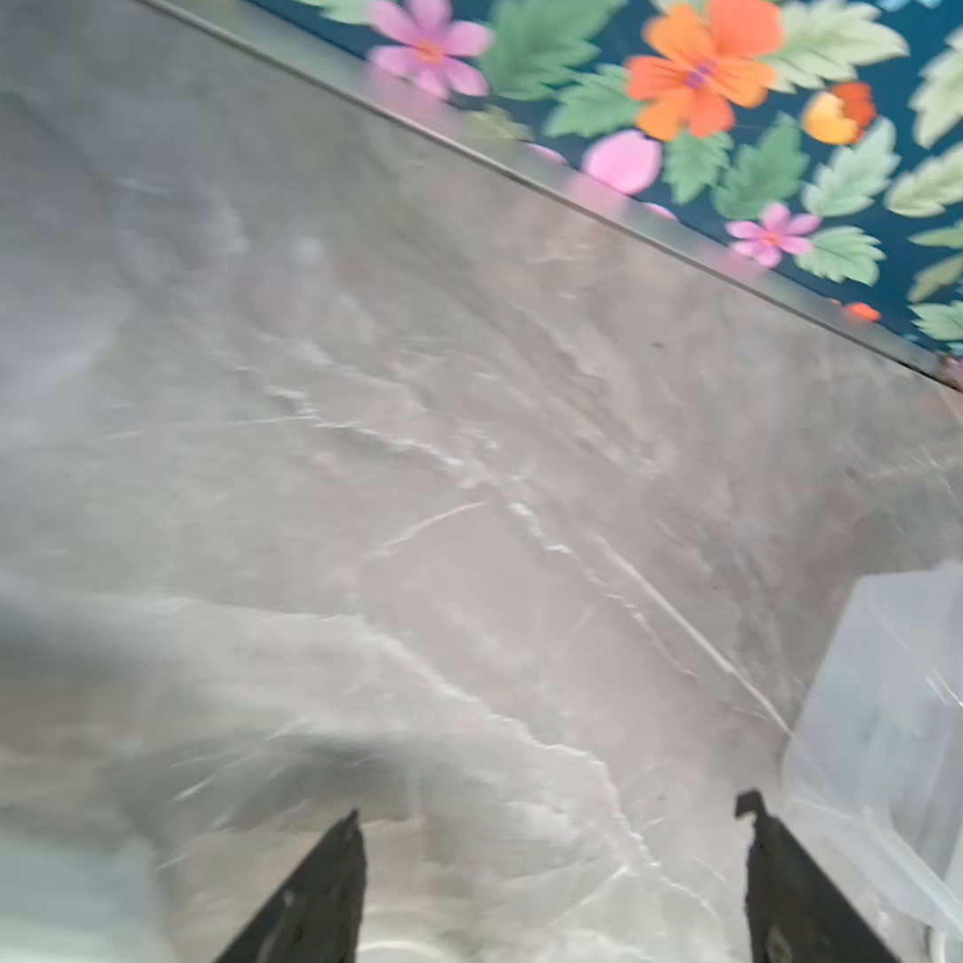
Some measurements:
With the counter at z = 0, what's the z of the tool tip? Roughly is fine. The tips are 7 in up.
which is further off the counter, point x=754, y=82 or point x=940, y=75 Point x=940, y=75 is higher.
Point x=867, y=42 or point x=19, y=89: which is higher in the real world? Point x=867, y=42 is higher.
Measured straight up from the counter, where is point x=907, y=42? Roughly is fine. It's 5 in up.
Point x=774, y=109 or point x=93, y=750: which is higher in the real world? It's point x=774, y=109.
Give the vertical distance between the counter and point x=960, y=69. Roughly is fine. Its height is 6 in.
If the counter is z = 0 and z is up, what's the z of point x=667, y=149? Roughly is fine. Its height is 1 in.
